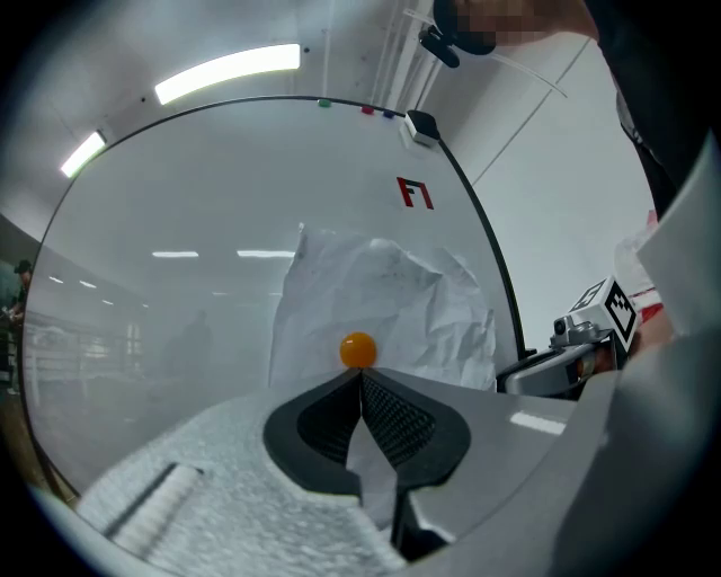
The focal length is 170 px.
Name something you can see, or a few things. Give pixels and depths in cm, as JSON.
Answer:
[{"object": "paper", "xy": [388, 299], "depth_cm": 15.7}, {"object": "orange magnet", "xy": [357, 351], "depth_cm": 13.5}]

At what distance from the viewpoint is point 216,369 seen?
10.7cm

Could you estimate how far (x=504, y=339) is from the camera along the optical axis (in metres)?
0.184

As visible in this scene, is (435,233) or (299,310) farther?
(435,233)

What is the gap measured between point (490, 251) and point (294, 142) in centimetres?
34.8

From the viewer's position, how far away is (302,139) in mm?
208

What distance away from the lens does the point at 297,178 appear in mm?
181

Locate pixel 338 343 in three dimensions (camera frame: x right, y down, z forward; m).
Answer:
(-0.018, 0.047, 0.136)

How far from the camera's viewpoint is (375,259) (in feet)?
0.548

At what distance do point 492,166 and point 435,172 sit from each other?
1.097 meters

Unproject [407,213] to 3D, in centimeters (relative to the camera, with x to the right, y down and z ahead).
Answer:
(6.0, -9.3, 20.3)

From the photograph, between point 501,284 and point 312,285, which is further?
point 501,284

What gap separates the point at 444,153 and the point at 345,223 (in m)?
0.327

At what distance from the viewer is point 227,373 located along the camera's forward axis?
0.108 m

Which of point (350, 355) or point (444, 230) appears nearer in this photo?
point (350, 355)

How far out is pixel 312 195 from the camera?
178 millimetres

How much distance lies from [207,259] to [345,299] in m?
0.139

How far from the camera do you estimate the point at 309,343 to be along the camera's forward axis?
0.131m
